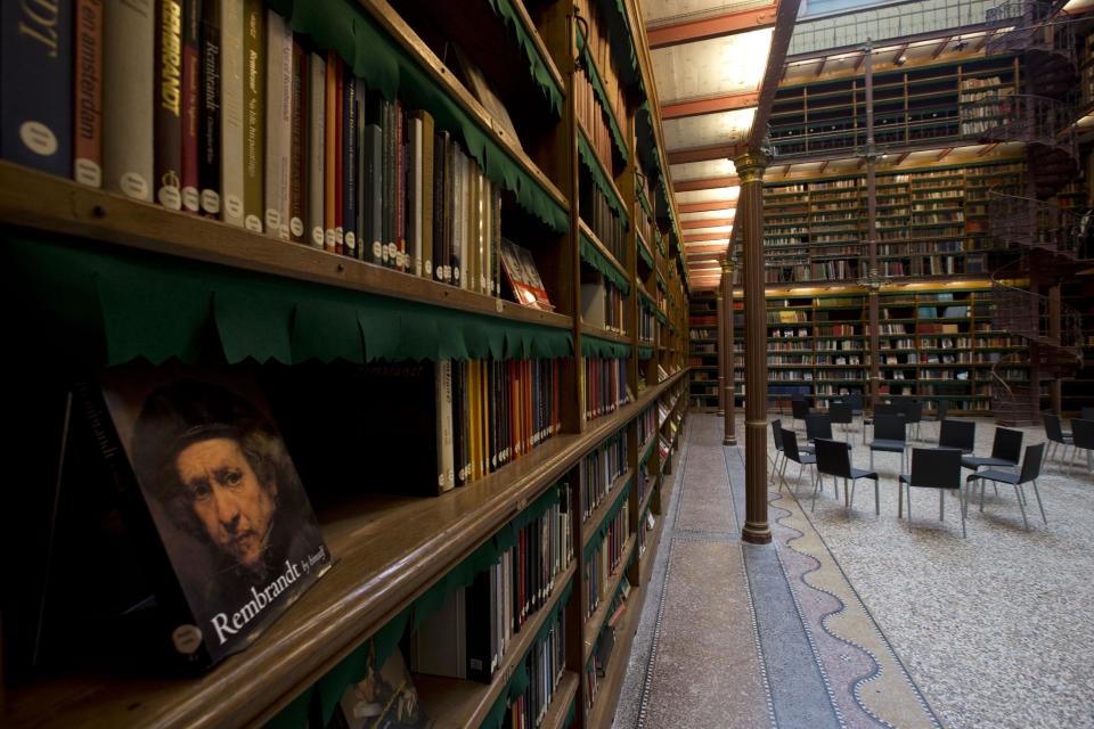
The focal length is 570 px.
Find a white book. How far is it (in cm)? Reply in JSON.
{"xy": [278, 122], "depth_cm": 69.0}
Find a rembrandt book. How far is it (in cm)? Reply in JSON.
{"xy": [206, 502], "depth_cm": 61.7}
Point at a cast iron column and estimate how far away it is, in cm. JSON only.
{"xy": [754, 350], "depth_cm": 383.5}
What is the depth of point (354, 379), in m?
1.081
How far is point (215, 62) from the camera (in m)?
0.626
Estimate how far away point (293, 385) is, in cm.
110.4
